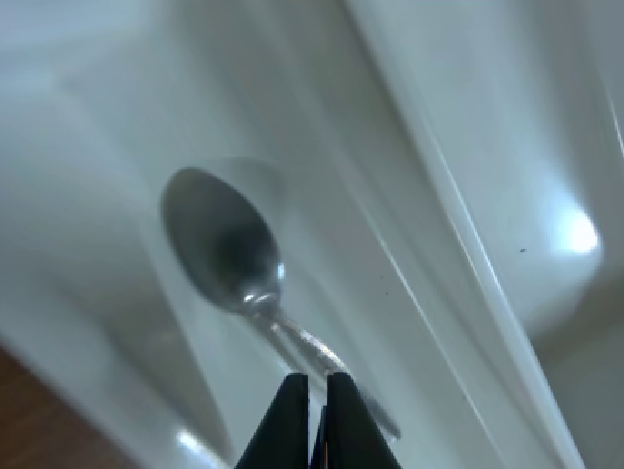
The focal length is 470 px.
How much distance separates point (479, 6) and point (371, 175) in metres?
0.06

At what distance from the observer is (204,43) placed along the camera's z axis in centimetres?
12.0

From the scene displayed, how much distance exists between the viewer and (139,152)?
0.13 meters

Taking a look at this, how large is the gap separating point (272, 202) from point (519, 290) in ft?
0.32

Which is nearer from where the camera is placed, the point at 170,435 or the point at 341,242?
the point at 341,242

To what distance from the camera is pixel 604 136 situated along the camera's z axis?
0.15 metres

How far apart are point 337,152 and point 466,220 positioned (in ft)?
0.16

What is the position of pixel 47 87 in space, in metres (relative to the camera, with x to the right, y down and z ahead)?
(-0.067, -0.037, 0.119)

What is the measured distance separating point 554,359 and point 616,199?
67 millimetres

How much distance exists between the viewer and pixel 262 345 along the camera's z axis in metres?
0.16

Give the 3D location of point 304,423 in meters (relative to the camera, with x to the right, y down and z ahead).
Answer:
(-0.001, 0.030, 0.073)

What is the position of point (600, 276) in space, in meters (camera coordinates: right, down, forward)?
(0.107, 0.016, 0.169)

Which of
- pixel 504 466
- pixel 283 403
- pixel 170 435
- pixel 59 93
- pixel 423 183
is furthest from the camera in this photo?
pixel 504 466

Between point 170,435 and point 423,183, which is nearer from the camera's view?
point 423,183

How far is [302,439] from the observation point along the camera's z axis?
6.7 centimetres

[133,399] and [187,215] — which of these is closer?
[187,215]

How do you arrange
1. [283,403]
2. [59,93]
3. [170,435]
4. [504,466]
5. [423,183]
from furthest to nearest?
1. [504,466]
2. [170,435]
3. [423,183]
4. [59,93]
5. [283,403]

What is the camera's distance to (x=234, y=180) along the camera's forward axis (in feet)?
0.45

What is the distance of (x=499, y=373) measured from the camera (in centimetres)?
18.0

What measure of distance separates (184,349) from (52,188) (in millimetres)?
65

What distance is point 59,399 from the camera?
0.517 ft

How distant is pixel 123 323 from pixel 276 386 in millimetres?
57

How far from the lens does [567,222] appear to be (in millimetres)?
158
